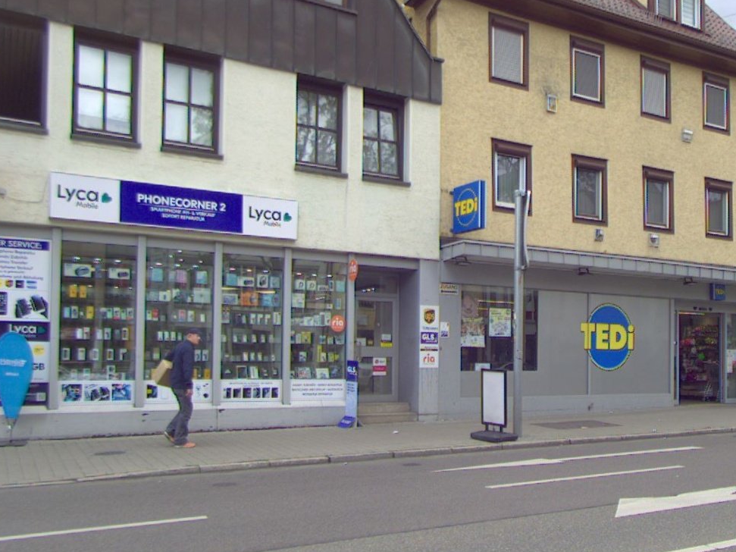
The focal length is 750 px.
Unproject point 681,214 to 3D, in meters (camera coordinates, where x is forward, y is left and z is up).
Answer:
(18.49, -8.01, 1.53)

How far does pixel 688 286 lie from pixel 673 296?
0.46 m

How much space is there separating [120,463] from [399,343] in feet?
23.0

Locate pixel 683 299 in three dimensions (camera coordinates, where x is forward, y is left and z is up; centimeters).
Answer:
(1871, -821, -56)

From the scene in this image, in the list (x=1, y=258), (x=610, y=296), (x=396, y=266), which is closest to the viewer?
(x=1, y=258)

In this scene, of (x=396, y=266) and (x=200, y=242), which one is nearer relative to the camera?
(x=200, y=242)

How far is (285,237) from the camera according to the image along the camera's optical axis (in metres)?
13.8

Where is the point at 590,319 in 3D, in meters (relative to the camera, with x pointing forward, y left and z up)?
(16.88, -5.19, -0.97)

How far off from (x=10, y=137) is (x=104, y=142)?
1.31 metres

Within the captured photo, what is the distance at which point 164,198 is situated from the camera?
12.9m

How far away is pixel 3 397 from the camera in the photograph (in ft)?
38.0

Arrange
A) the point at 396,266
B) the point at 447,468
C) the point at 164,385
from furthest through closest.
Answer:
the point at 396,266 → the point at 164,385 → the point at 447,468

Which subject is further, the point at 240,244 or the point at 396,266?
the point at 396,266

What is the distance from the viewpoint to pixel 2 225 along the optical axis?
12066 millimetres

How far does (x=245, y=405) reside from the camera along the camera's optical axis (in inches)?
523

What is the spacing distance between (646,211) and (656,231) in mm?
547

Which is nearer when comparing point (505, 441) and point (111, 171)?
point (505, 441)

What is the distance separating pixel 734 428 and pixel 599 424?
2.56m

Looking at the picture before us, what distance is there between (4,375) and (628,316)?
13.1 metres

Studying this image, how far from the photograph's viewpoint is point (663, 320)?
1792 centimetres

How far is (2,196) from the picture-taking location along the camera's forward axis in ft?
39.3

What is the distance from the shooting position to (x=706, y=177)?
1895cm

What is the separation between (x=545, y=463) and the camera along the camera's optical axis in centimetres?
918
